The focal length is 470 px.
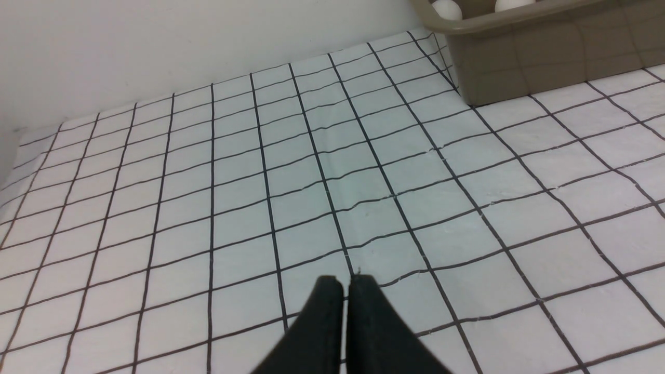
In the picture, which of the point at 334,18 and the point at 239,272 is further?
the point at 334,18

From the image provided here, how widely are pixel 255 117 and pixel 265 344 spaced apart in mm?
267

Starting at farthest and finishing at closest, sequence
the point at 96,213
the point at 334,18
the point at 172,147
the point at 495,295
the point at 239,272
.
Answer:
the point at 334,18
the point at 172,147
the point at 96,213
the point at 239,272
the point at 495,295

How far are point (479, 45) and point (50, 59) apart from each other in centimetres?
44.9

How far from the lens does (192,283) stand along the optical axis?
1.066 ft

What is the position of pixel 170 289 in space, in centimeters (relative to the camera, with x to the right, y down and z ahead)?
(-11.4, 6.7, 32.5)

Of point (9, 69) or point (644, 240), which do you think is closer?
point (644, 240)

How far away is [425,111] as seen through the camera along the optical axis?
17.04 inches

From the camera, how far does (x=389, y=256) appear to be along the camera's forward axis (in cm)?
31.1

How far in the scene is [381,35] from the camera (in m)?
0.560

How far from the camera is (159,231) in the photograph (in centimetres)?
37.3

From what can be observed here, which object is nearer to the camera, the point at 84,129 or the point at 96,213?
the point at 96,213

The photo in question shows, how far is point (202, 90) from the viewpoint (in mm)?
552

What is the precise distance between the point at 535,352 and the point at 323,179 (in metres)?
0.204

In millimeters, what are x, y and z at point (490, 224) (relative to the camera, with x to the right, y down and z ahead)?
(104, 22, 317)

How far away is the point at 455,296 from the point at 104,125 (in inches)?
17.25

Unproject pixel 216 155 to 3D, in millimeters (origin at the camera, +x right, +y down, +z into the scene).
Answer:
(-112, -35, 443)

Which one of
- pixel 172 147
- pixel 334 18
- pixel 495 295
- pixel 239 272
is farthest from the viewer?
pixel 334 18

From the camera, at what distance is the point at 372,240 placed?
1.066 feet

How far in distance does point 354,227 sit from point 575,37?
0.242 meters

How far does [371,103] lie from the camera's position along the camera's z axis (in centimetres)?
46.4

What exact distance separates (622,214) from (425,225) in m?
0.124

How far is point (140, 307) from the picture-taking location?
0.317 m
